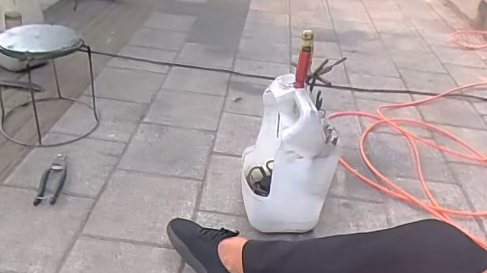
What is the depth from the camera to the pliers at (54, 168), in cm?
111.0
